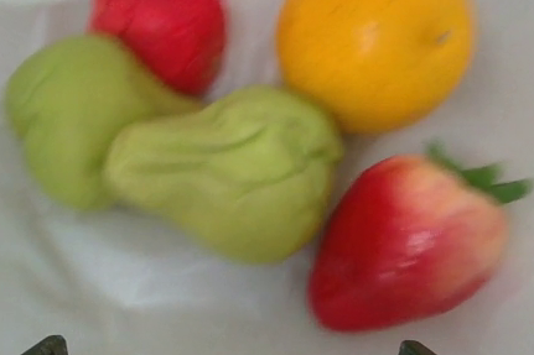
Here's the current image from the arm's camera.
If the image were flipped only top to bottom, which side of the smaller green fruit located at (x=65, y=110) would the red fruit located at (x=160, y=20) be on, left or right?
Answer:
Right.
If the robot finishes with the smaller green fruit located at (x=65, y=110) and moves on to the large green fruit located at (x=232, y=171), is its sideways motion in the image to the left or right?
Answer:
Right.
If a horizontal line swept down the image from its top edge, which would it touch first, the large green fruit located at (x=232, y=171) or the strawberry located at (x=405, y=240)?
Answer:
The large green fruit.
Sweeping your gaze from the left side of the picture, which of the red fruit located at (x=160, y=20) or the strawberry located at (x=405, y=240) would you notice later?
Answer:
The strawberry.
